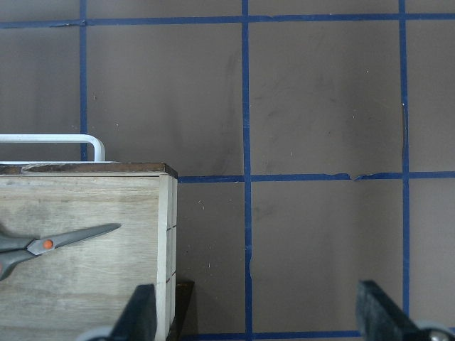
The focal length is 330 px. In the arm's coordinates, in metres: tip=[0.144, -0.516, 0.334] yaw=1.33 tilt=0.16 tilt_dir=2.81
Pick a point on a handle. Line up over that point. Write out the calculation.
Handle: at (5, 138)
Spot straight below the gripper: (236, 222)
Gap right in the image: about -0.246 m
Gap up in the image: about 0.110 m
Image right, in the arm's axes = (cos(yaw), sin(yaw)) = (cos(1.33), sin(1.33)) = (0.238, 0.971)
Image up, in the arm's axes = (-sin(yaw), cos(yaw)) = (-0.971, 0.238)
Move = gap right * image right + gap up * image up = -0.246 * (0.238, 0.971) + 0.110 * (-0.971, 0.238) = (-0.165, -0.213) m
Target = tip + move = (0.144, -0.516) + (-0.165, -0.213) = (-0.021, -0.729) m
Length of the move = sqrt((-0.165)^2 + (-0.213)^2) = 0.269 m
Lined up to begin with (within 0.02 m)? 0.269 >= 0.02, so no
